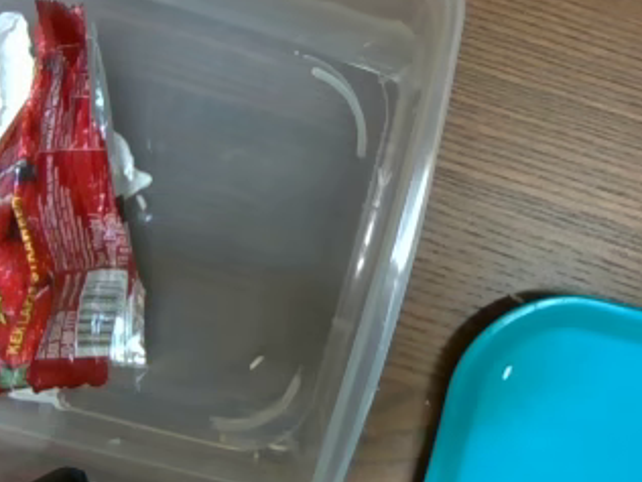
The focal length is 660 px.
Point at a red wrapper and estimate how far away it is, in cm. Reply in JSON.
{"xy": [39, 297], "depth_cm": 22.5}
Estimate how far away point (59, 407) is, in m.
0.264
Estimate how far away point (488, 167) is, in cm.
26.9
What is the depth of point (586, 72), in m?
0.268
